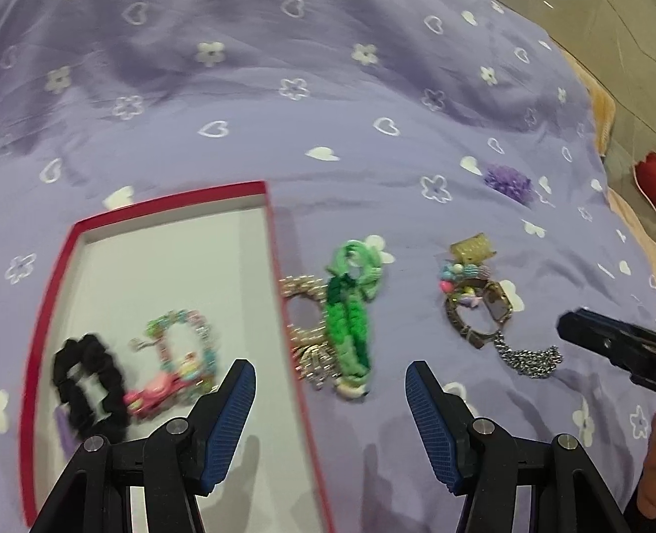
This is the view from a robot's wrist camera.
**Question:** Check whether the distance from the camera to the spot at pixel (508, 419) exceeds 270 mm. Reply YES or NO.
**Answer:** NO.

**Question:** farther from camera: the spot at pixel (394, 234) or the spot at pixel (290, 441)?
**Answer:** spot at pixel (394, 234)

**Question:** distance from camera to the spot at pixel (318, 488) (millimetres)? Digits only.
**Answer:** 140

**Question:** Camera-to-spot at pixel (344, 415) range (millimetres)? Digits only.
**Answer:** 176

**Question:** Camera distance of the spot at pixel (328, 233) (millimetres)? Digits only.
**Answer:** 278

**Question:** depth from camera for the spot at pixel (367, 235)
(Unit: millimetres) Digits only.
**Answer:** 282

**Question:** distance from the spot at pixel (394, 234) to the spot at pixel (290, 441) (millimetres)? Digits only.
**Answer:** 204

